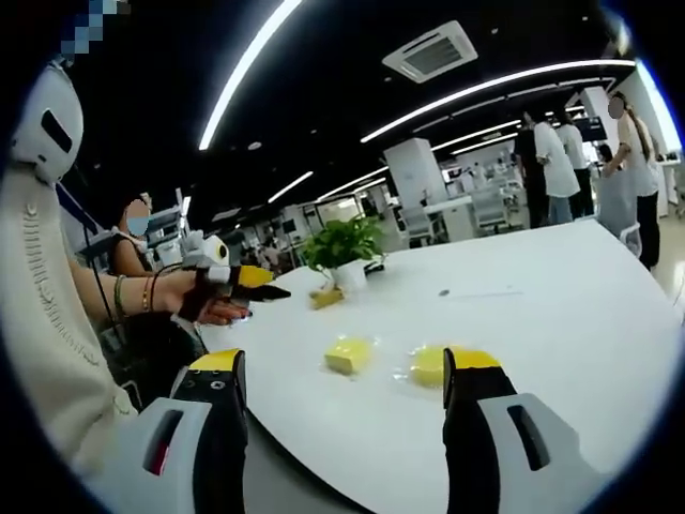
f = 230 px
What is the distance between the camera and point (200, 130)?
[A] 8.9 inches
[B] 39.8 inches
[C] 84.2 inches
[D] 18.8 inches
C
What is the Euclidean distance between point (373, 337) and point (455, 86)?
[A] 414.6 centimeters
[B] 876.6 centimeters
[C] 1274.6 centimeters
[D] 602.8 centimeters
A
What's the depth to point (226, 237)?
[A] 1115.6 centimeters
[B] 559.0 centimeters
B
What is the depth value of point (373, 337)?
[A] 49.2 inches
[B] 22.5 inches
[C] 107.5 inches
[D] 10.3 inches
B
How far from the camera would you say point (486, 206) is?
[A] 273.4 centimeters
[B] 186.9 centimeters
A
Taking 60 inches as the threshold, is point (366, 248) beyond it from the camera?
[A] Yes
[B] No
B
